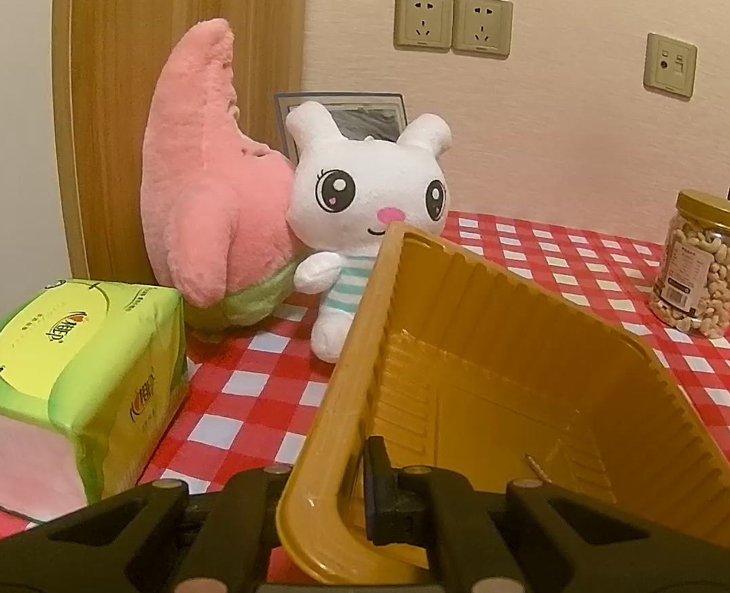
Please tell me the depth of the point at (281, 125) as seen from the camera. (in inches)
22.6 inches
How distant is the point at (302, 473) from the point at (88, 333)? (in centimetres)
17.6 centimetres
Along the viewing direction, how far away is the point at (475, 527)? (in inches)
3.0 inches
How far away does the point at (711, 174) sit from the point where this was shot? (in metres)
0.675 metres
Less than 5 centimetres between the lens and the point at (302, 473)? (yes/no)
no
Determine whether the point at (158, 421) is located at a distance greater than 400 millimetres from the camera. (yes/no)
no
